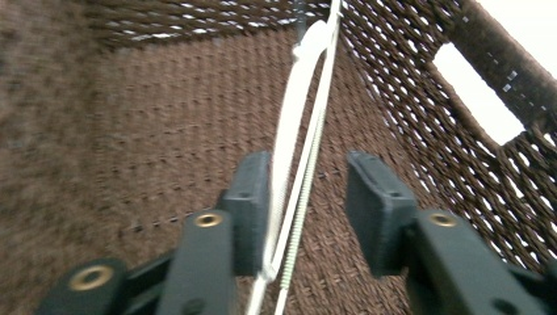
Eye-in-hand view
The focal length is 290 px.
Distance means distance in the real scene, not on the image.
**How far is the spot at (369,253) away from the spot at (505,201)? Use a full sentence.**
Measured in 3D, the distance from the spot at (369,253) to the spot at (505,201) is 16.2 cm.

**The spot at (505,201) is how far from the camera? Use a full sentence.**
From where the picture was taken, the spot at (505,201) is about 18.6 cm away.

**Using depth, how far is the spot at (250,210) from the spot at (406,33)? Use a full sentence.**
The spot at (250,210) and the spot at (406,33) are 22.8 cm apart.

**Say which is more distant from the camera: the spot at (141,164) or the spot at (25,248). Use a full sentence.**
Of the spot at (141,164) and the spot at (25,248), the one with the larger depth is the spot at (141,164).

**What's the range from the camera to the spot at (250,210)? Use a full sentence.**
Seen from the camera, the spot at (250,210) lies at a depth of 7.3 cm.

**For this image, determine the depth of the spot at (369,253). Use a full sentence.**
In camera coordinates, the spot at (369,253) has a depth of 8.1 cm.

**Depth of the spot at (406,33) from the viewer? Use a full sentence.**
The distance from the camera to the spot at (406,33) is 23.4 cm.

**Range to the spot at (130,68)? Use a full sentence.**
The photo places the spot at (130,68) at a depth of 26.1 cm.

